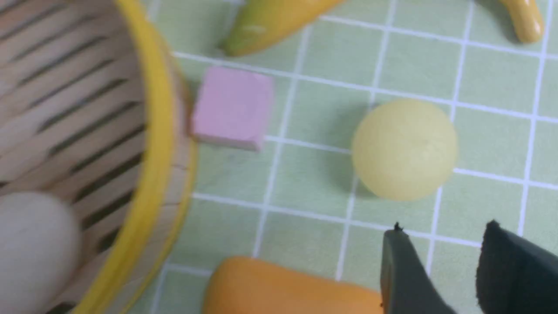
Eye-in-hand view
Operator: hey which is further back, the basket @ (97, 146) or the off-white bun @ (39, 226)
Reply in plain English.
Robot: The basket is farther.
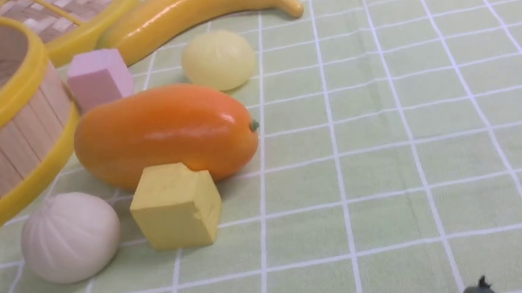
Operator: hey which is further back, the basket @ (3, 109) or the yellow cube @ (177, 199)
Reply in plain English.
Robot: The basket is farther.
